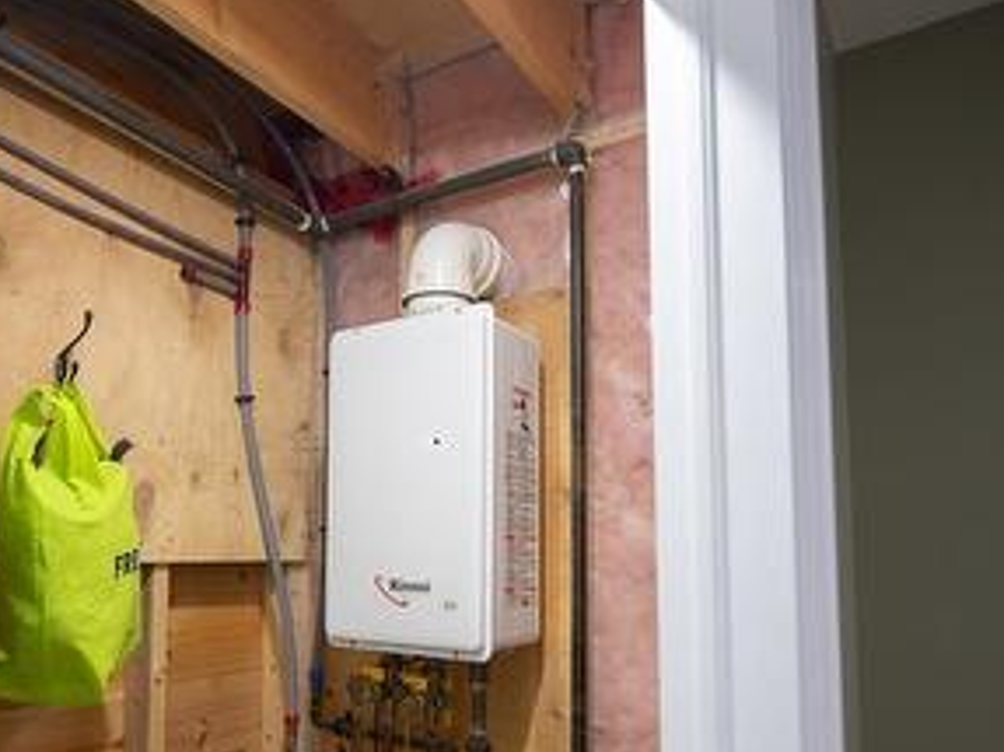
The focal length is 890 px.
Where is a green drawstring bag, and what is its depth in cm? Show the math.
Pixel: (61, 557)
Edge pixels: (61, 704), (64, 382)
Apparent size = sqrt((64 - 61)^2 + (704 - 382)^2) = 322 px
Actual size: about 45.0 cm
Distance from the camera = focal length * actual size / apparent size = 890 * 45.0 / 322 = 124.4 cm
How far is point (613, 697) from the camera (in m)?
1.58
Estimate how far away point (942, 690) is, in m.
1.41
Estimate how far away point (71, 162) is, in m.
1.51
